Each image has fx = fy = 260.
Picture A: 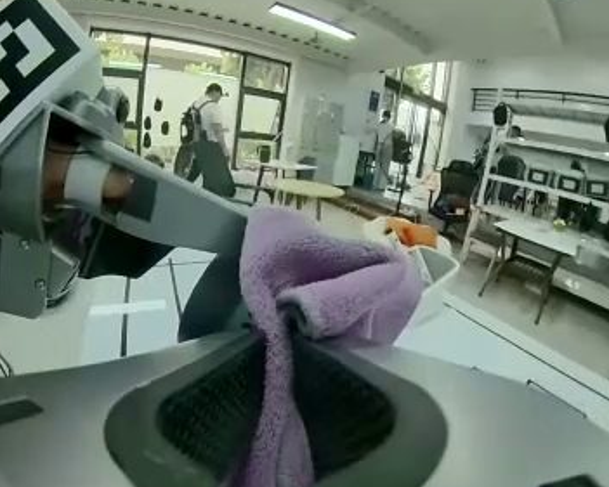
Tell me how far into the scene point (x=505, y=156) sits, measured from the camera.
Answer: 2.51 m.
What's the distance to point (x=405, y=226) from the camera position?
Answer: 2.64 m.
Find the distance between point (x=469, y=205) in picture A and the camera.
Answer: 3.11 m.
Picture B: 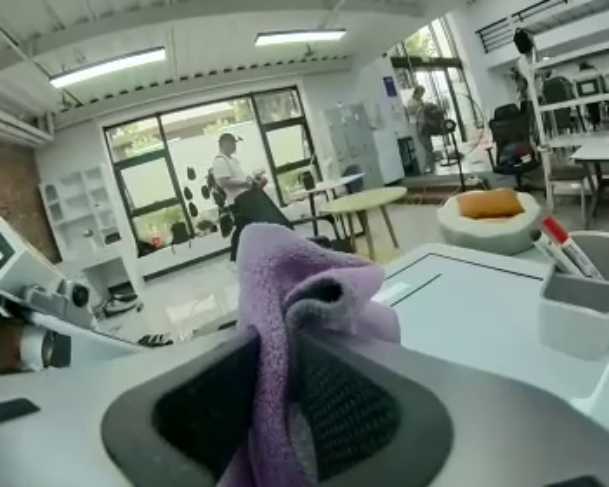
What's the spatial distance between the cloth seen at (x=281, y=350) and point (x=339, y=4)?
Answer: 3.50 m.
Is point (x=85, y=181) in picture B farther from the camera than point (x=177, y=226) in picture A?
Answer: Yes.
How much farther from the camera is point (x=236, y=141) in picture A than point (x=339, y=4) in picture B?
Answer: 2.15 m.
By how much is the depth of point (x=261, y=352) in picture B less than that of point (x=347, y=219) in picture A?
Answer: 3.81 m.
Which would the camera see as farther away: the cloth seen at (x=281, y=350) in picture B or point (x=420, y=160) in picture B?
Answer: Point (x=420, y=160) in picture B.
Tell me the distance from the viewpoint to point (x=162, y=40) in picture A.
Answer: 3.06 m.
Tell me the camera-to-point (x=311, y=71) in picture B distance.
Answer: 4.10 m.
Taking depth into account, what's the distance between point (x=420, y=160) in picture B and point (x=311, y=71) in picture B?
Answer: 2.83 m.
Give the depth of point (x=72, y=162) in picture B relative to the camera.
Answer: 2.99 m.
